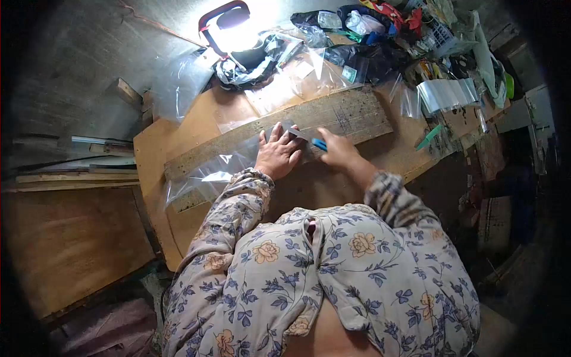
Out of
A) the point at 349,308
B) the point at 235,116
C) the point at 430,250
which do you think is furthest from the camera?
the point at 235,116

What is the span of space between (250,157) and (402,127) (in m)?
0.484

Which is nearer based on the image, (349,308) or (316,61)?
(349,308)

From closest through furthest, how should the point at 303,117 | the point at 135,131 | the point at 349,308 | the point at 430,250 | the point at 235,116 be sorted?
1. the point at 349,308
2. the point at 430,250
3. the point at 303,117
4. the point at 235,116
5. the point at 135,131

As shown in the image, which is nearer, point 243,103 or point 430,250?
point 430,250

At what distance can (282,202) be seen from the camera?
0.517 metres

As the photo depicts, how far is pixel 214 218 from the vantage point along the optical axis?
0.302 metres

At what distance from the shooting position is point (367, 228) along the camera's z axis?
218 millimetres

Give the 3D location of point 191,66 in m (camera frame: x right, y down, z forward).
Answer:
(-0.304, -0.385, 0.493)

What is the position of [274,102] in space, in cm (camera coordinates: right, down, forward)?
(-1.7, -22.1, 50.9)

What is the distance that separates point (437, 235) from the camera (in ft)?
0.663

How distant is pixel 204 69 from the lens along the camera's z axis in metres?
0.506

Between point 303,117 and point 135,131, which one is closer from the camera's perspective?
point 303,117

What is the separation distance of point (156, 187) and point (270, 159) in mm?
410

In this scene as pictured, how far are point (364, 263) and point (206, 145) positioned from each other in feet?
1.572

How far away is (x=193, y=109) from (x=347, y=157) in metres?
0.493

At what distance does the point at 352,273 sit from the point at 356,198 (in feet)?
1.053

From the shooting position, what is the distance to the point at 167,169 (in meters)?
0.497

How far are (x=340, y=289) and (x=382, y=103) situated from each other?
1.844 ft

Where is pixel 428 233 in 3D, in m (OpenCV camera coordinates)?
(0.239, 0.090, 0.213)

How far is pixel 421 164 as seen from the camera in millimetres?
460

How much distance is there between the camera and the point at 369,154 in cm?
50.3

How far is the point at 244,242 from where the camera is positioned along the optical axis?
0.255 metres
